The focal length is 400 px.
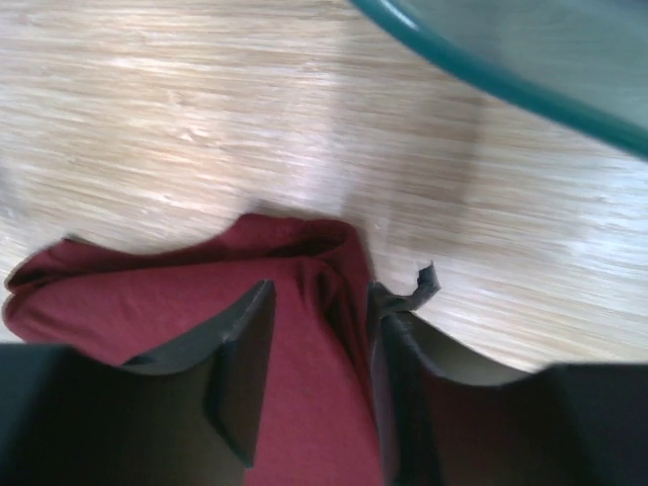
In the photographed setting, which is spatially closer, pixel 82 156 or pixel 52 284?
pixel 82 156

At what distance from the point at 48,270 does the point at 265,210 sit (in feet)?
0.565

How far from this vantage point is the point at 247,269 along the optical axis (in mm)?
180

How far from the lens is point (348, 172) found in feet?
0.505

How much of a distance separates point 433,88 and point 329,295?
91mm

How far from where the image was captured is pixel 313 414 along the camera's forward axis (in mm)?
209

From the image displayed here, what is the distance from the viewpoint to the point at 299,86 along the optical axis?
5.71 inches

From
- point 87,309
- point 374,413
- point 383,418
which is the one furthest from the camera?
point 87,309

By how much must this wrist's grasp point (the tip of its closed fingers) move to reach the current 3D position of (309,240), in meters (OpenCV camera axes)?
(-0.004, -0.019, 0.020)

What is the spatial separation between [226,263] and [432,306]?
97mm

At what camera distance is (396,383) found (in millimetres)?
84

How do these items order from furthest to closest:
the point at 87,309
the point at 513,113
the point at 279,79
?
the point at 87,309 → the point at 279,79 → the point at 513,113

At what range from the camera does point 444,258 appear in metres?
0.155

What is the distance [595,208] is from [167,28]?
0.168 m

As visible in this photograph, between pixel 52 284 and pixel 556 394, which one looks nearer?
pixel 556 394

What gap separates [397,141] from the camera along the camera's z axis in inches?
5.53

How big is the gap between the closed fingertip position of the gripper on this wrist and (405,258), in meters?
0.039

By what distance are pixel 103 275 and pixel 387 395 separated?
0.633 feet

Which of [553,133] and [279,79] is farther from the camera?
[279,79]

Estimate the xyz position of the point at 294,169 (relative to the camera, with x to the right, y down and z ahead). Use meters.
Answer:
(-0.013, -0.030, 0.163)

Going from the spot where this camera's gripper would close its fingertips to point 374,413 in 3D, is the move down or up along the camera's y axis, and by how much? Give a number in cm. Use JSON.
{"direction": "down", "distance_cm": 6.6}

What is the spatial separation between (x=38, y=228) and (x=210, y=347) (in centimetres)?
25.1

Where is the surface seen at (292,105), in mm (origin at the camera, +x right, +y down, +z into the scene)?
(-13, -52, 150)

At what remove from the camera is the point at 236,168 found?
174 millimetres

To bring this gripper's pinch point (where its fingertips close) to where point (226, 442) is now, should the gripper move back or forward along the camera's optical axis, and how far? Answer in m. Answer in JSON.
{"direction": "back", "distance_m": 0.075}

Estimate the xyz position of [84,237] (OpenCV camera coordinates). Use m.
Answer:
(-0.153, -0.003, 0.249)

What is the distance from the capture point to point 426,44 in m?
0.122
